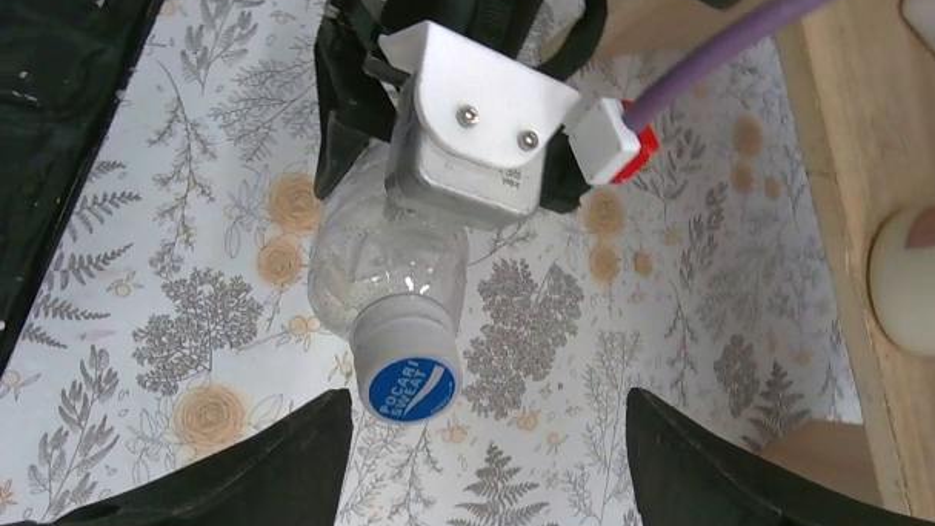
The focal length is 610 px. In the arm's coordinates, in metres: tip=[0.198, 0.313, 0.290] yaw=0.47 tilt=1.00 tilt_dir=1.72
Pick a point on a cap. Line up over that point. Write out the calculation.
Cap: at (402, 339)
Going straight down, the gripper lands at: (451, 398)
Error right in the image ≈ -0.014 m
Error up in the image ≈ 0.016 m
Image right, in the arm's axes = (cos(yaw), sin(yaw)) = (cos(0.47), sin(0.47)) = (0.892, 0.453)
Image up, in the arm's axes = (-sin(yaw), cos(yaw)) = (-0.453, 0.892)
Move = error right × image right + error up × image up = -0.014 × (0.892, 0.453) + 0.016 × (-0.453, 0.892) = (-0.020, 0.008) m
Target = tip + move = (0.198, 0.313) + (-0.020, 0.008) = (0.178, 0.321) m
Length of the move = √((-0.020)² + 0.008²) = 0.022 m
Lined up before moving (within 0.02 m)? 0.022 ≥ 0.02, so no
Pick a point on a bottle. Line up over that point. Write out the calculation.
Bottle: at (388, 262)
Going straight down, the gripper lands at: (451, 398)
Error right in the image ≈ -0.013 m
Error up in the image ≈ 0.041 m
Image right, in the arm's axes = (cos(yaw), sin(yaw)) = (cos(0.47), sin(0.47)) = (0.892, 0.453)
Image up, in the arm's axes = (-sin(yaw), cos(yaw)) = (-0.453, 0.892)
Move = error right × image right + error up × image up = -0.013 × (0.892, 0.453) + 0.041 × (-0.453, 0.892) = (-0.030, 0.031) m
Target = tip + move = (0.198, 0.313) + (-0.030, 0.031) = (0.168, 0.344) m
Length of the move = √((-0.030)² + 0.031²) = 0.043 m
Lined up before moving (within 0.02 m)? 0.043 ≥ 0.02, so no
